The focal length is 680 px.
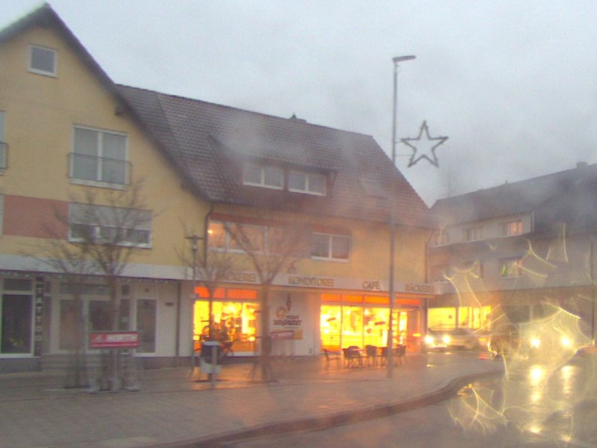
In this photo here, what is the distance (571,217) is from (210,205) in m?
24.5

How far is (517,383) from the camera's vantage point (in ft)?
47.7

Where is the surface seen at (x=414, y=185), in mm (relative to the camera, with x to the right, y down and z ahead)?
(6192, -1922, 36133)

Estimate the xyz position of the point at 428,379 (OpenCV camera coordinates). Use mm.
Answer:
(2854, 3258, 14481)

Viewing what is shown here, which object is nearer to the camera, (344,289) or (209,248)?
(209,248)

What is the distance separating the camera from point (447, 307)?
51190mm

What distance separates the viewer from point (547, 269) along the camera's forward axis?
141 feet

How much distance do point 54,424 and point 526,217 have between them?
40.6 metres

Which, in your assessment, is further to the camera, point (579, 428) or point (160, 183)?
point (160, 183)

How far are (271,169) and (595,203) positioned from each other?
2201 centimetres

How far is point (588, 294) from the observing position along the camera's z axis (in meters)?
40.1

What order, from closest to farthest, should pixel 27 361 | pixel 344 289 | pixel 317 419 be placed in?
pixel 317 419
pixel 27 361
pixel 344 289

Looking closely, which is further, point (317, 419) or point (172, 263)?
point (172, 263)

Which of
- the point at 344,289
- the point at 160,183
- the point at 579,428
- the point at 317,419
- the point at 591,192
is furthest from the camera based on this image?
the point at 591,192

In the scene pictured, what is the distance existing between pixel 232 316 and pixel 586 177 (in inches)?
1032

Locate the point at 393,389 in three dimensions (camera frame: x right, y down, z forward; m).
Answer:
(1.78, 2.97, 12.45)

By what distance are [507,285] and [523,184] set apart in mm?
9466

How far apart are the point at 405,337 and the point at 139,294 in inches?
517

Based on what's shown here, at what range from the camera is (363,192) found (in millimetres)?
33743

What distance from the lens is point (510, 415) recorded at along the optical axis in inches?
382

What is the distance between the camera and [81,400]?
37.0ft

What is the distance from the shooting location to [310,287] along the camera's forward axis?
1213 inches

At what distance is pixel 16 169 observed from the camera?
1015 inches
